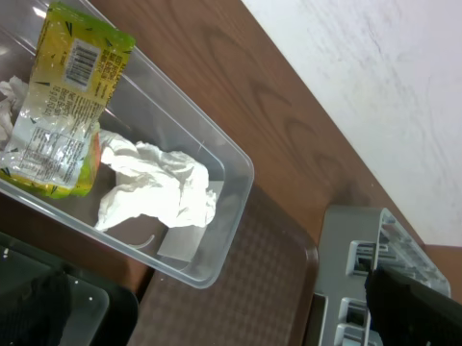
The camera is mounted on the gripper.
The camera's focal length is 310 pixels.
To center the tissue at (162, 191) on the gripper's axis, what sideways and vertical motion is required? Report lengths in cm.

4.9 centimeters to the left, 6.8 centimeters down

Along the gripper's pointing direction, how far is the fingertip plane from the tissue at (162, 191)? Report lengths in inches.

7.0 inches

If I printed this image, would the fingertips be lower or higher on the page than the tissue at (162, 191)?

lower

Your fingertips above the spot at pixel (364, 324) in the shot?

yes

